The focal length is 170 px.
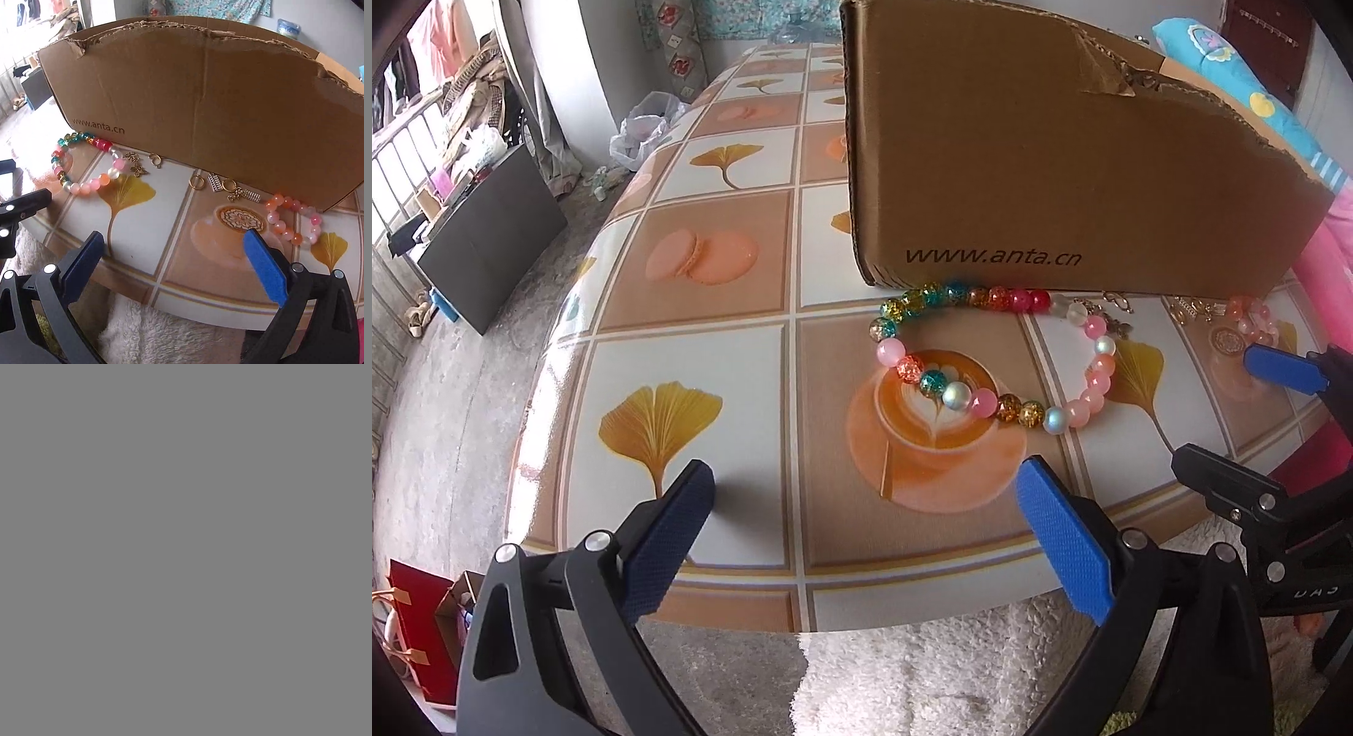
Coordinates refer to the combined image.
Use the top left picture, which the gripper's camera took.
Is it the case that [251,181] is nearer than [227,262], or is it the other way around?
[227,262]

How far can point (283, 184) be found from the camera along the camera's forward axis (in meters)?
0.116

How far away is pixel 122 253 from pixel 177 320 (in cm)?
5.9

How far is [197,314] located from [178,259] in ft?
0.133

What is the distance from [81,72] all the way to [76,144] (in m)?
0.099

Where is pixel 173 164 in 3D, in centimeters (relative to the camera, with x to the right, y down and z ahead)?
(-0.7, -1.5, 14.3)

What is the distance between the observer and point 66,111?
0.126 metres

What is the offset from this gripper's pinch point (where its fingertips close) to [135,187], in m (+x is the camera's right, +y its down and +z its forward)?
(-0.031, -0.034, 0.007)

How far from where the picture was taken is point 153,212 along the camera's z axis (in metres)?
0.124

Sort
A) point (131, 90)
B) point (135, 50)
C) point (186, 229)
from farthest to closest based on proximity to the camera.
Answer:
point (186, 229) → point (131, 90) → point (135, 50)

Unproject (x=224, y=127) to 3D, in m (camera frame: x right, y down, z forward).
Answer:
(0.025, -0.032, 0.096)

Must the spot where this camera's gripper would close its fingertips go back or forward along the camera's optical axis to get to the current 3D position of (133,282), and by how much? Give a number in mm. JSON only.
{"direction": "back", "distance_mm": 33}

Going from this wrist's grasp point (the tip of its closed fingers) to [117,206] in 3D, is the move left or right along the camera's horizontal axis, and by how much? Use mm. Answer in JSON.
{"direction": "left", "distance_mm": 44}

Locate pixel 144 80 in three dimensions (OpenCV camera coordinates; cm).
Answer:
(-2.0, -5.7, 8.3)

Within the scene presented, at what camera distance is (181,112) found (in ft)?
0.316

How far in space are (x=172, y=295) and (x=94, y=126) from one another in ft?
0.487

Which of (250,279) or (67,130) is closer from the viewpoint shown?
(250,279)

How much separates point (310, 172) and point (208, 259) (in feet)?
0.305

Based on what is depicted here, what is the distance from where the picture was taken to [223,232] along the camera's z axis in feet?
0.384

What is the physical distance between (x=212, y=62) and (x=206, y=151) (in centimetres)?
6.4

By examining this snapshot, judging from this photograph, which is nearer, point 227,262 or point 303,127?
point 303,127

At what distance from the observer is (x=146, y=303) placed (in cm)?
8.9

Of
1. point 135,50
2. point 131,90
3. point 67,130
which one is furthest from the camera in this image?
point 67,130

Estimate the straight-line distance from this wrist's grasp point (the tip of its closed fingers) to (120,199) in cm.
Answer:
5.0

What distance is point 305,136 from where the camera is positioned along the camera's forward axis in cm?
7.7

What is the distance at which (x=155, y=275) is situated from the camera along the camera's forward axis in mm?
100

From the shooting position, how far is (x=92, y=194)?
0.430 ft
